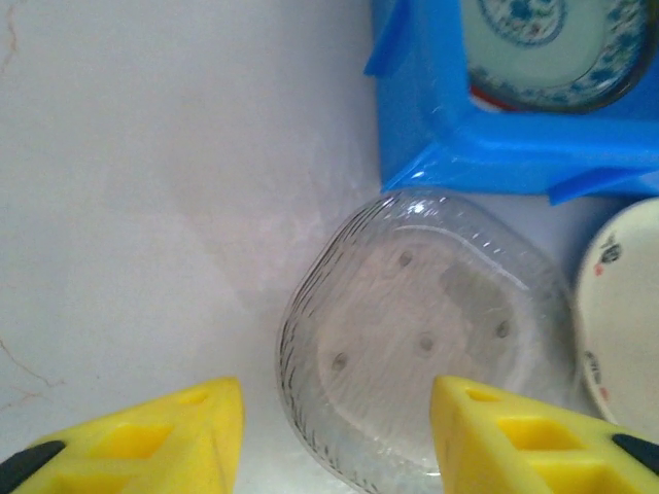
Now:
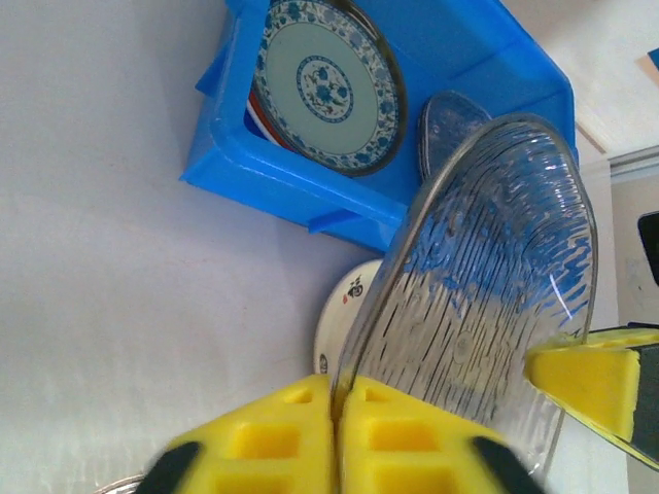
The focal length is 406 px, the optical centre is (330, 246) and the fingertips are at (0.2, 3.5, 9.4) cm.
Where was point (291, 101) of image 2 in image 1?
[482, 39]
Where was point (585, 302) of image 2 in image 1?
out of view
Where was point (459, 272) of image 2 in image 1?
out of view
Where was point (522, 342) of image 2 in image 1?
out of view
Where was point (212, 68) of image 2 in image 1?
[380, 43]
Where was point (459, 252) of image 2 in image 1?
out of view
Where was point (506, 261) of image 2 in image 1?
out of view
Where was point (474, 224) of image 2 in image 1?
out of view
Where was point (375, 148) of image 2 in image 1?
[617, 54]
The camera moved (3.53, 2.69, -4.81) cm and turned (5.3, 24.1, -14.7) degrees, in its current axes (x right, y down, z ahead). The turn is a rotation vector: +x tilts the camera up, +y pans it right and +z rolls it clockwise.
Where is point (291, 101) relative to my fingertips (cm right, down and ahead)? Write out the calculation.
Same point in image 1: (482, 39)
Lens distortion: small
Without the rotation = (482, 39) rotated by (-5.3, -24.1, 14.7) degrees = (341, 118)
Shift in x = 341 - 291 = 50 px
Pixels from centre = 341 - 330 = 11 px
Depth = (focal length * move right - pixels from centre * move ahead) / shift = (406 * 3.53 - 11 * (-4.81)) / 50 = (1433.18 - (-52.91)) / 50 = 1486.09 / 50 = 29.7 cm
Right of the camera = (x - centre x) * depth / focal length = (291 - 330) * 29.7 / 406 = -2.9 cm
Down from the camera = (y - centre y) * depth / focal length = (101 - 246) * 29.7 / 406 = -10.6 cm
Offset = (right, down, depth) - fingertips = (-2.9, -10.6, 29.7) - (0.2, 3.5, 9.4) = (-3.1, -14.1, 20.3) cm
Between the fingers? no
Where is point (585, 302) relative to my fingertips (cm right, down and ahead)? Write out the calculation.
Same point in image 1: out of view, so can't triangulate
Depth by eye: about 19.6 cm
Right of the camera: about 12.5 cm
Down from the camera: about 2.7 cm
Offset = (right, down, depth) - fingertips = (12.5, 2.7, 19.6) - (0.2, 3.5, 9.4) = (12.3, -0.8, 10.2) cm
Between the fingers? no
